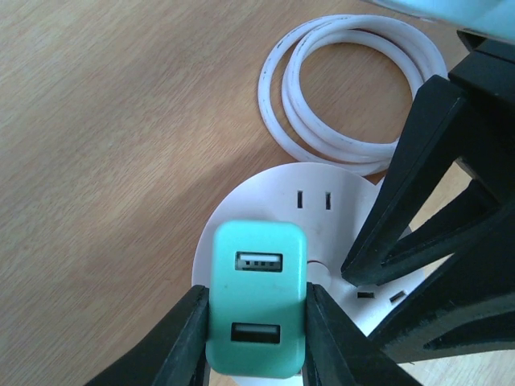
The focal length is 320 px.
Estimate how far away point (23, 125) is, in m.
0.183
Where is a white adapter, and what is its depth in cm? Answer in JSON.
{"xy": [320, 197], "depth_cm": 13.6}
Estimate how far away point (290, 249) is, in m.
0.083
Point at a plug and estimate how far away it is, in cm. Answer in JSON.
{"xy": [256, 338], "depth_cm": 8.0}
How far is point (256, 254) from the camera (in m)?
0.084
